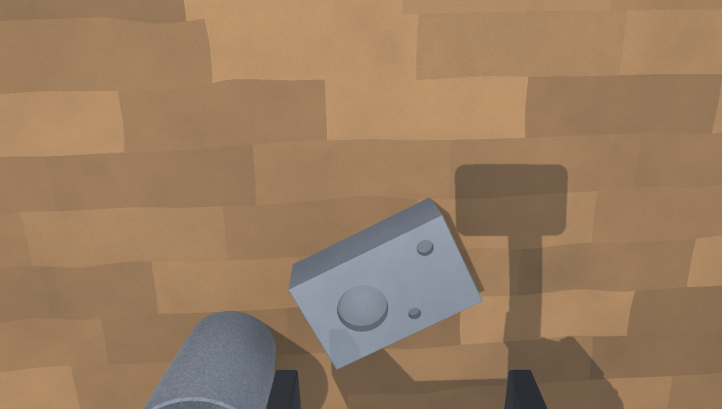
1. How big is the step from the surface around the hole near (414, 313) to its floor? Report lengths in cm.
0.4
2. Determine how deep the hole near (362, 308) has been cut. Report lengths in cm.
0.5
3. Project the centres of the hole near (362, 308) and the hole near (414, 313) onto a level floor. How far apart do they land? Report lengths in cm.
2.3
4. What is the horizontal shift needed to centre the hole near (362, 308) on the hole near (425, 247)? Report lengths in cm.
3.8
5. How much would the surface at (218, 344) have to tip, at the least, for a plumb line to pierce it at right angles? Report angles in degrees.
87
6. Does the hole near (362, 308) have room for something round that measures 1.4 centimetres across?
yes
